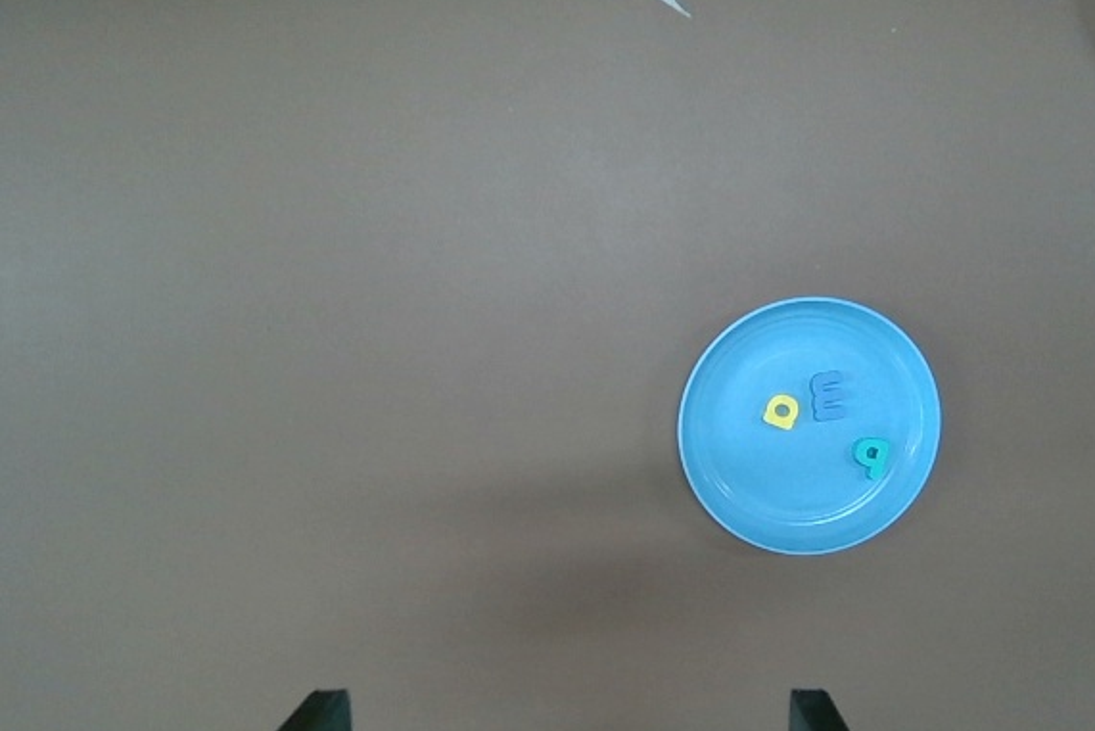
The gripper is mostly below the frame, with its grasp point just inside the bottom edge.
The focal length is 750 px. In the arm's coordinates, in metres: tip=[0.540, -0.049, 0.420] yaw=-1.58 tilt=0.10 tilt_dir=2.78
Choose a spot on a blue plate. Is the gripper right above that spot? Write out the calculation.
Blue plate: at (812, 411)
Going straight down, the gripper lands at: (625, 403)
Offset right in the image ≈ 0.143 m
Offset up in the image ≈ -0.009 m
Image right, in the arm's axes = (cos(yaw), sin(yaw)) = (cos(-1.58), sin(-1.58)) = (-0.009, -1.000)
Image up, in the arm's axes = (-sin(yaw), cos(yaw)) = (1.000, -0.009)
Move = offset right × image right + offset up × image up = 0.143 × (-0.009, -1.000) + (-0.009) × (1.000, -0.009) = (-0.010, -0.143) m
New position = tip + move = (0.540, -0.049) + (-0.010, -0.143) = (0.530, -0.192) m
Length of the move = √((-0.010)² + (-0.143)²) = 0.143 m
Lined up (within 0.02 m)? 0.143 ≥ 0.02, so no
